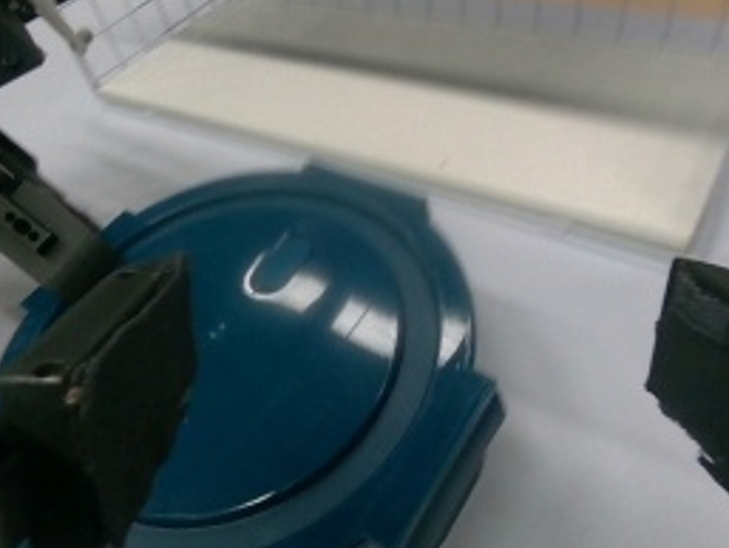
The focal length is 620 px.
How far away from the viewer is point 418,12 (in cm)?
43.7

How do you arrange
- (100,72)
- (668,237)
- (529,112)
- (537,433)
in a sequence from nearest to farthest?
(537,433) < (668,237) < (529,112) < (100,72)

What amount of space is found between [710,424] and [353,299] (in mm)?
119

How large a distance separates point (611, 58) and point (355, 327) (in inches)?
10.47

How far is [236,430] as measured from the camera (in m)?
0.170

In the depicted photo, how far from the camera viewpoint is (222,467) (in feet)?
0.536

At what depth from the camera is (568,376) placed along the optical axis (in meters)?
0.237

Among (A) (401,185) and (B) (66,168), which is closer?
(A) (401,185)

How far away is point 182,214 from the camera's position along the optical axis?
22.3cm

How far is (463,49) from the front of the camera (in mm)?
389

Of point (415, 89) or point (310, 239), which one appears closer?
point (310, 239)

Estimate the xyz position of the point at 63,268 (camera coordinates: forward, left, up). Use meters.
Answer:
(0.199, 0.097, 0.002)

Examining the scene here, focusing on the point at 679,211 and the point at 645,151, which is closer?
the point at 679,211

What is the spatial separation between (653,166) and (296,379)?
20.7 cm

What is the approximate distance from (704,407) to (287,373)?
118 millimetres

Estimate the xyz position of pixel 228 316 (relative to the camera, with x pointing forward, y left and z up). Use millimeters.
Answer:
(197, 44, -14)

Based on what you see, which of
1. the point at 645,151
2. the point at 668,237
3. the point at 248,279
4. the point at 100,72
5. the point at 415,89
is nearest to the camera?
the point at 248,279

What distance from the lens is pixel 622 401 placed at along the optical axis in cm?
22.6

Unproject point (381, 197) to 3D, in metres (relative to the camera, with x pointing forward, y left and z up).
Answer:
(0.215, -0.006, 0.027)

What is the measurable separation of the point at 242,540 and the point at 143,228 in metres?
0.120

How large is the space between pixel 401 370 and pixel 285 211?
0.245 ft

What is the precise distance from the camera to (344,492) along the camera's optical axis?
0.504ft

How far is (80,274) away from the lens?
0.202 m
